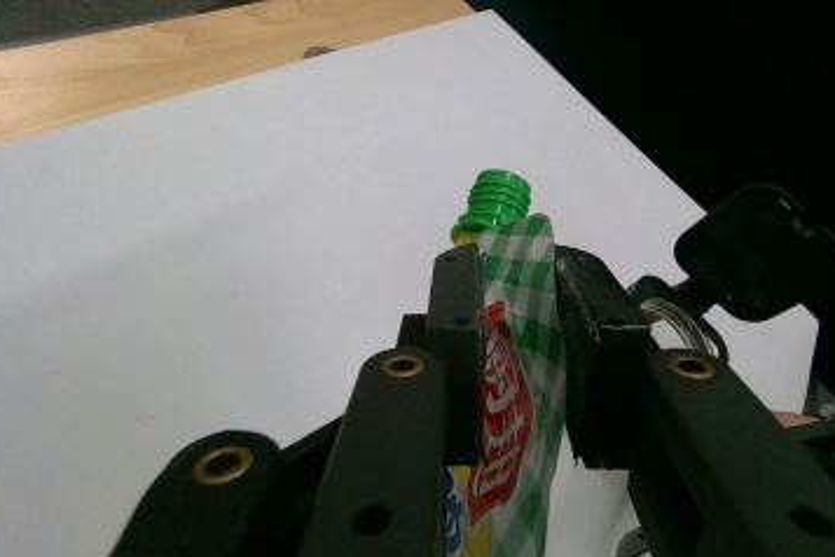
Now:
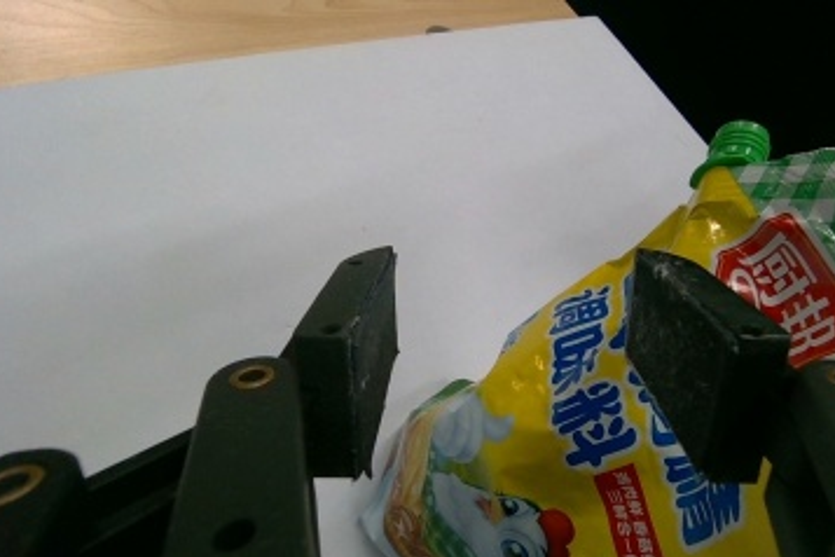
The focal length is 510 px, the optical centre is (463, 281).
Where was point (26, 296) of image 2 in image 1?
out of view
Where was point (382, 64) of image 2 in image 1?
[249, 103]
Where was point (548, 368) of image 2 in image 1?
hidden
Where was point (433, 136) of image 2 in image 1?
[312, 174]
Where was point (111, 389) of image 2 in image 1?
out of view
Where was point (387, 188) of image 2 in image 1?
[260, 241]
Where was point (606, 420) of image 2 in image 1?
hidden
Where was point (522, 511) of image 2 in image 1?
out of view
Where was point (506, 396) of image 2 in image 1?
hidden
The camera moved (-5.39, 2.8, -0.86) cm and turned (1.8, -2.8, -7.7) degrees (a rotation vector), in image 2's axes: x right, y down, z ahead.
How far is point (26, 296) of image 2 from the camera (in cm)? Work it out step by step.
In image 1: out of view, so can't triangulate
Estimated depth ~ 19.6 cm
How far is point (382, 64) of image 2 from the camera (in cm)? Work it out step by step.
In image 1: (249, 103)
Lens distortion: small
With the camera's turn undone = (249, 103) rotated by (-1.8, 2.8, 7.7) degrees = (304, 99)
Parallax in x = 304 - 382 = -78 px
Pixels from centre = 304 - 463 = -159 px
Depth = (focal length * move right - pixels from centre * move ahead) / parallax = (510 * (-5.39) - (-159) * (-0.86)) / (-78) = (-2748.9 - 136.74) / (-78) = -2885.64 / (-78) = 37.0 cm
